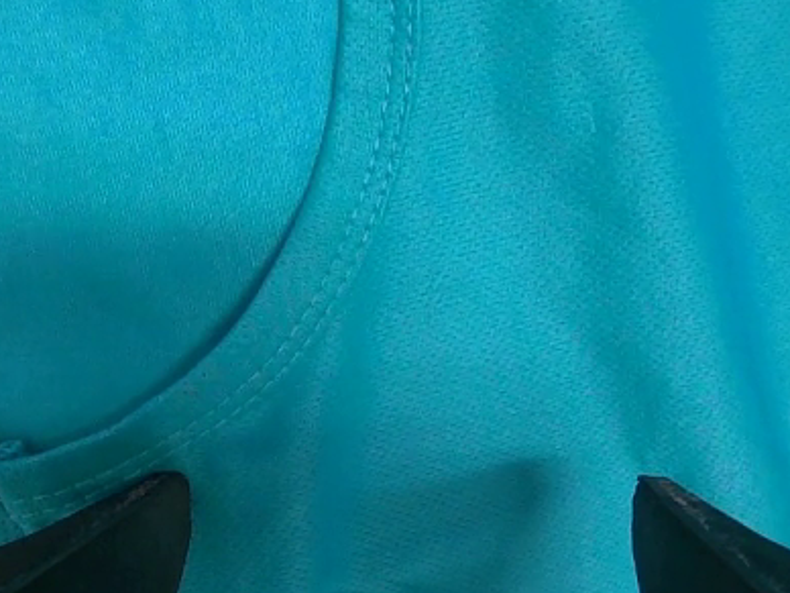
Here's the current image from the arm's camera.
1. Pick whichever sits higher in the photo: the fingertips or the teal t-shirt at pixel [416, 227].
the teal t-shirt at pixel [416, 227]
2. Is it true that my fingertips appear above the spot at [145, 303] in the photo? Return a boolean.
false
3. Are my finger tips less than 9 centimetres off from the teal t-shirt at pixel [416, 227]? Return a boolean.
true
